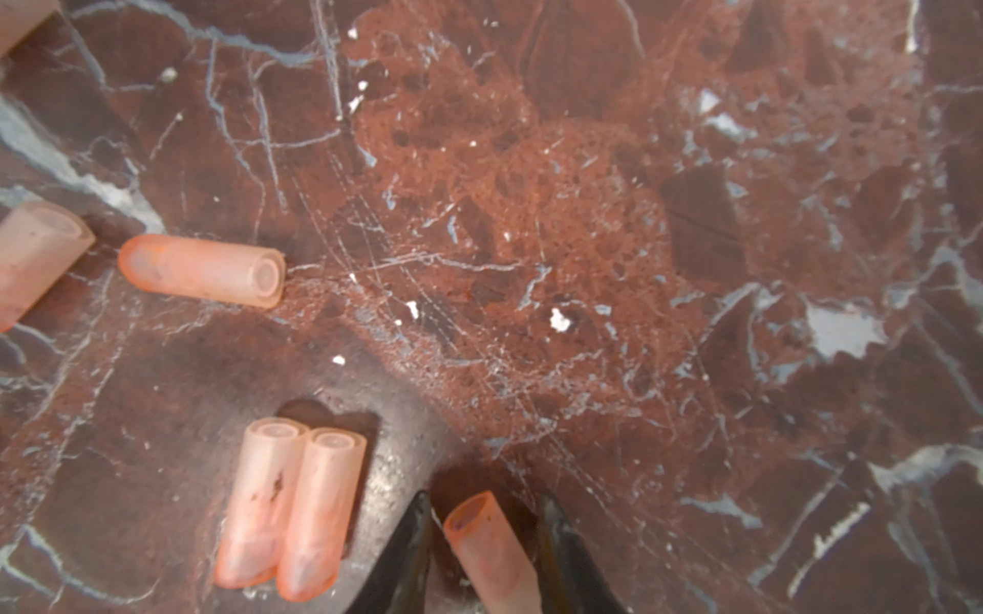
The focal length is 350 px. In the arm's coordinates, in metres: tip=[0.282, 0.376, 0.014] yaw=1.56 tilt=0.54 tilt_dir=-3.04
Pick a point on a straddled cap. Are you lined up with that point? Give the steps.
Straddled cap: pixel (492, 553)
Where the gripper would land: (475, 506)
Error right in the image ≈ 0.005 m
Error up in the image ≈ -0.013 m
Image right, in the arm's axes = (cos(yaw), sin(yaw)) = (cos(1.56), sin(1.56)) = (0.011, 1.000)
Image up, in the arm's axes = (-sin(yaw), cos(yaw)) = (-1.000, 0.011)
Move = error right * image right + error up * image up = 0.005 * (0.011, 1.000) + (-0.013) * (-1.000, 0.011) = (0.013, 0.005) m
New position = tip + move = (0.282, 0.376) + (0.013, 0.005) = (0.295, 0.381) m
Length of the move = sqrt(0.013^2 + 0.005^2) = 0.014 m
Lined up (within 0.02 m)? 0.014 < 0.02, so yes
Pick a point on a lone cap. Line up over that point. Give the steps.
Lone cap: pixel (202, 271)
Where the gripper would land: (475, 506)
Error right in the image ≈ -0.070 m
Error up in the image ≈ 0.059 m
Image right, in the arm's axes = (cos(yaw), sin(yaw)) = (cos(1.56), sin(1.56)) = (0.011, 1.000)
Image up, in the arm's axes = (-sin(yaw), cos(yaw)) = (-1.000, 0.011)
Move = error right * image right + error up * image up = -0.070 * (0.011, 1.000) + 0.059 * (-1.000, 0.011) = (-0.060, -0.069) m
New position = tip + move = (0.282, 0.376) + (-0.060, -0.069) = (0.222, 0.307) m
Length of the move = sqrt((-0.060)^2 + (-0.069)^2) = 0.091 m
Lined up to begin with (within 0.02 m)? 0.091 >= 0.02, so no
